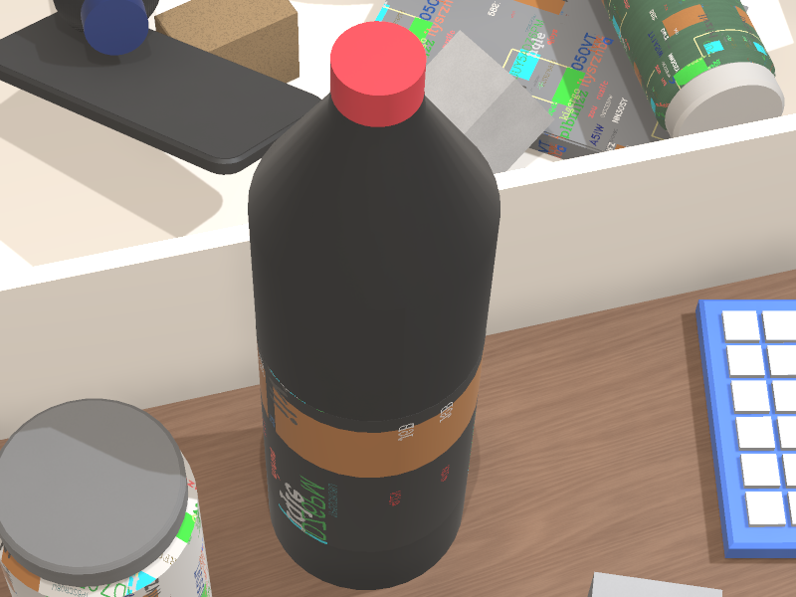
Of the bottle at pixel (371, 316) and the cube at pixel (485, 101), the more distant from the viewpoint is the cube.
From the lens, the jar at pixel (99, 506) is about 69 cm away.
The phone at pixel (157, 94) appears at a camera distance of 87 cm.
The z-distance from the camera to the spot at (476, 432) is 87 cm.
